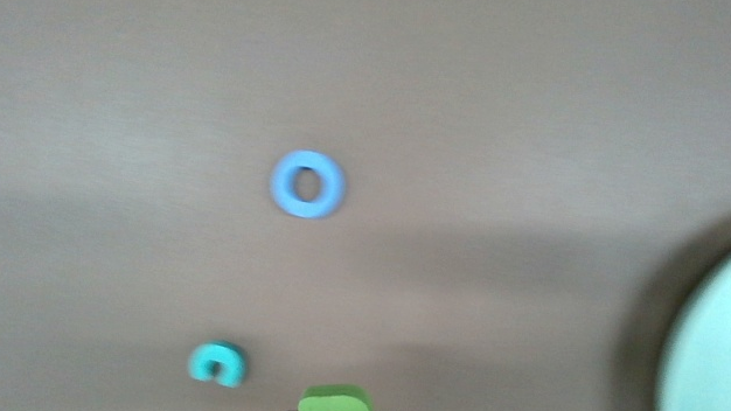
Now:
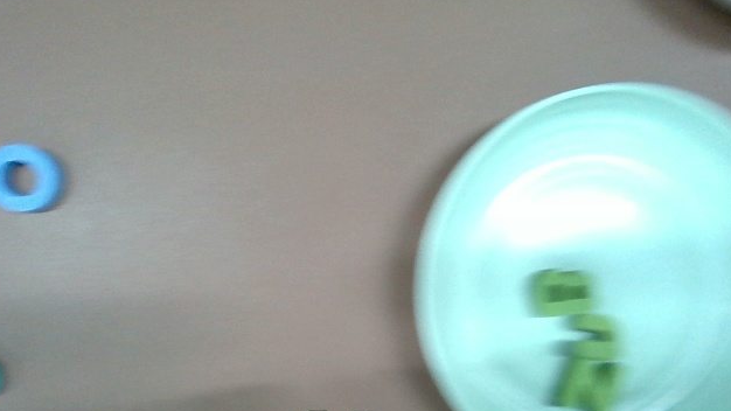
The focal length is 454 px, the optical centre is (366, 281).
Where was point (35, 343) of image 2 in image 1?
[290, 339]
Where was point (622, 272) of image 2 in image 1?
out of view
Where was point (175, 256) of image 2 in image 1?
[438, 278]
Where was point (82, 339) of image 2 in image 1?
[335, 342]
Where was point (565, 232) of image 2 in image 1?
out of view
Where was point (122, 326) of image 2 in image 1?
[374, 335]
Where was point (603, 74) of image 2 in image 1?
out of view
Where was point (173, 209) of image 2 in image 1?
[445, 234]
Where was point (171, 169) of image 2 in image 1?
[450, 195]
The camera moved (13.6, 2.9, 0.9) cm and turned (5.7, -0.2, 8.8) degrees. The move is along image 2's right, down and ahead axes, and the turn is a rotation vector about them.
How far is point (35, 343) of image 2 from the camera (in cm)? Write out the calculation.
Same point in image 1: (290, 339)
Lens distortion: small
Without the rotation = (290, 339) rotated by (-5.7, 0.2, -8.8) degrees = (304, 397)
Shift in x = 304 - 35 = 269 px
Pixels from centre = 304 - 366 = -62 px
Depth = (focal length * move right - pixels from centre * move ahead) / shift = (454 * 13.6 - (-62) * 0.9) / 269 = (6174.4 - (-55.8)) / 269 = 6230.2 / 269 = 23.2 cm
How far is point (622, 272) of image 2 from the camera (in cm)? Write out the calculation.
Same point in image 1: out of view, so can't triangulate
Depth ≈ 23.2 cm
